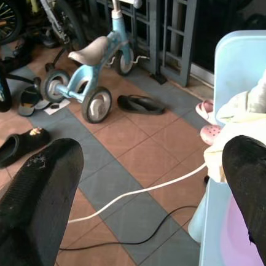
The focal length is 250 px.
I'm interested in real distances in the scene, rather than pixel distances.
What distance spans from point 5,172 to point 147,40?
0.870 meters

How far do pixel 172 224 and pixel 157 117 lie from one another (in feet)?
1.549

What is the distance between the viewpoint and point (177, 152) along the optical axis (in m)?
0.997

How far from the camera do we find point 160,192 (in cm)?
91.5

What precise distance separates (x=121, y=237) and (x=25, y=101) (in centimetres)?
80.1

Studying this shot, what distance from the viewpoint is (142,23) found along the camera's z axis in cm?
120.5

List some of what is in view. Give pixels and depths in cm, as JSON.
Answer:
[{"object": "floor", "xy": [136, 214], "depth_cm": 87.4}]

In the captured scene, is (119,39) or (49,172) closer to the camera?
(49,172)

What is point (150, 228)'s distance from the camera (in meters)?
0.840

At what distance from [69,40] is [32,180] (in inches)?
52.90

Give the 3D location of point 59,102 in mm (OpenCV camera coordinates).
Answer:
(-357, -150, 1228)

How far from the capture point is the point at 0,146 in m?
1.064

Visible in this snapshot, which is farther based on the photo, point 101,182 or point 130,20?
point 130,20

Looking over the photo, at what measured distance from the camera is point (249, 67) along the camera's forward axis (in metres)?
0.378

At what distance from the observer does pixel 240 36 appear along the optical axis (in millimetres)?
374

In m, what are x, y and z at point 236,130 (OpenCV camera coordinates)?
(0.122, -0.003, 0.286)

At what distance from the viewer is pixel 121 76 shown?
1.305m

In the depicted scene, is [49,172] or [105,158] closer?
[49,172]
